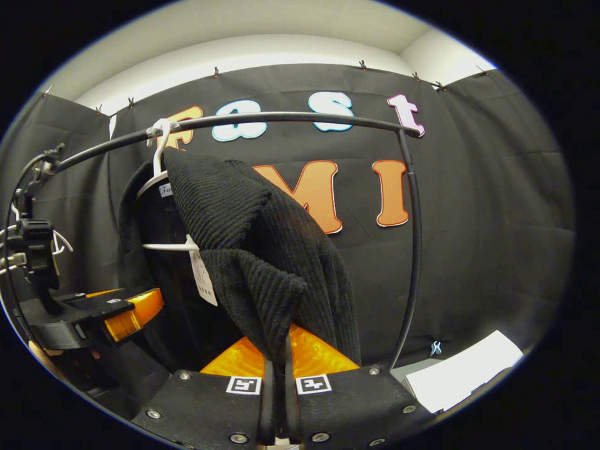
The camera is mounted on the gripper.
The black sweater at pixel (x=259, y=250) lies at roughly 13cm from the camera.
The distance separating the point at (x=302, y=87) and the black sweater at pixel (x=259, y=250) is roughly 94cm.
Measured from the camera, the farther of the point at (x=302, y=87) and the point at (x=133, y=284) is the point at (x=302, y=87).
Looking through the camera, the point at (x=373, y=149) is about 73cm away.
Along the camera's viewing axis, the point at (x=338, y=322) is 14cm out.
Given the point at (x=272, y=359) and the point at (x=388, y=144), the farther one from the lens is the point at (x=388, y=144).
The depth at the point at (x=295, y=368) is 7cm.
